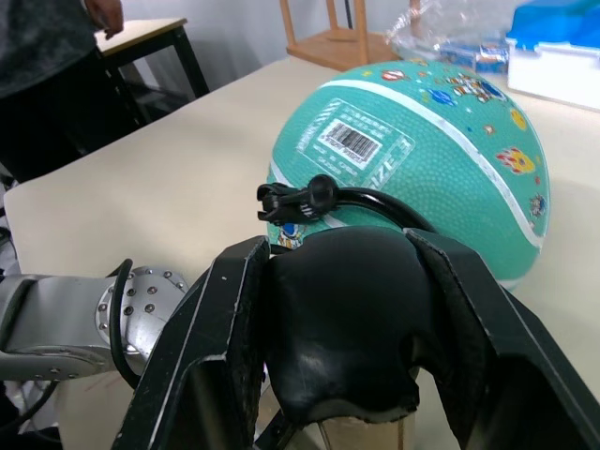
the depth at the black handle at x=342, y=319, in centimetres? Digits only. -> 6.8
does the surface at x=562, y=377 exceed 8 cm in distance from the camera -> no
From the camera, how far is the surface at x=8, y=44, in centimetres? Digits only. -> 78.1
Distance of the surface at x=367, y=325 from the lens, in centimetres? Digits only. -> 6.7
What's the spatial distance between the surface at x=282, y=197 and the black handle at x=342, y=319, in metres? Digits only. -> 0.111
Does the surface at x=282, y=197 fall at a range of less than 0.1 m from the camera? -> no
